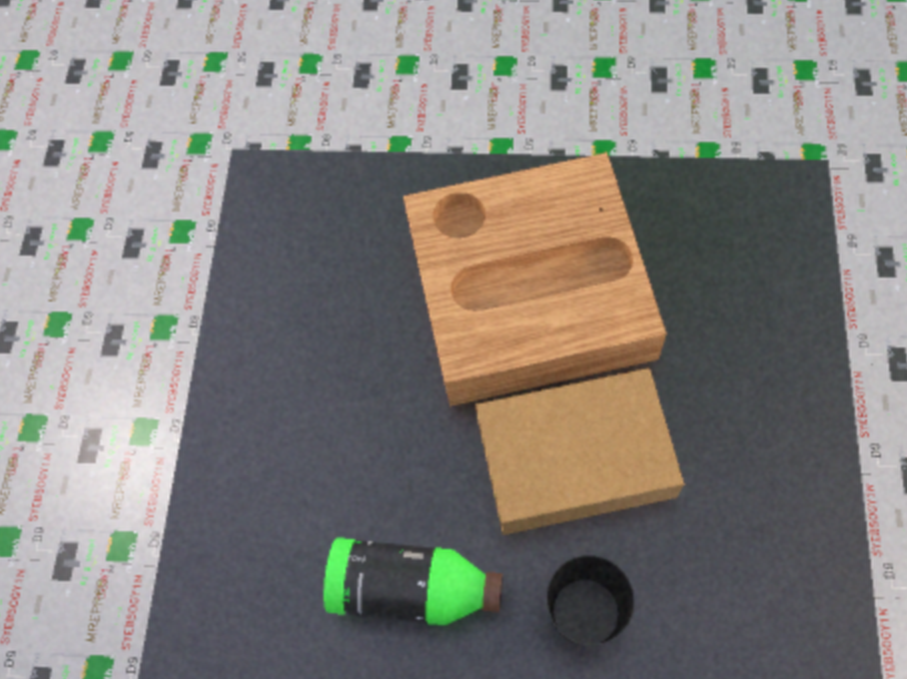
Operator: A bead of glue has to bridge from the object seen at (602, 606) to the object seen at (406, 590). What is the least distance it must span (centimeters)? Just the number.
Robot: 3.8
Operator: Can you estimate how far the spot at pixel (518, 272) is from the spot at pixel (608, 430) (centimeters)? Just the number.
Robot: 16.7
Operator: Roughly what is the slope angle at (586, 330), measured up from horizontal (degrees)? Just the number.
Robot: 0
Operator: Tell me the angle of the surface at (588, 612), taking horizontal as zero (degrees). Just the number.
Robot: 0
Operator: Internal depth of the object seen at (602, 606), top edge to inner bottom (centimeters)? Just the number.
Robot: 6.5
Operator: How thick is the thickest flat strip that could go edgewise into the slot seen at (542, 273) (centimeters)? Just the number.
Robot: 4.5
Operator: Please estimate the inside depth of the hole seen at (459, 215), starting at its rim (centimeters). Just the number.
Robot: 2.1
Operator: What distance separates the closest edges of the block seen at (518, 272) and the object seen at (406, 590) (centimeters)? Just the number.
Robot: 13.2
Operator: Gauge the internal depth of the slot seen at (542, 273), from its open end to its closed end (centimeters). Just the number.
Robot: 2.0
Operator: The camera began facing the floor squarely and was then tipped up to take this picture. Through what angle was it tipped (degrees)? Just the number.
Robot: 24
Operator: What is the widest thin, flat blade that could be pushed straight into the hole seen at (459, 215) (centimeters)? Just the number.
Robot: 4.8
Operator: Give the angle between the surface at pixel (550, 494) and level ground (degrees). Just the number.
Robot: 0
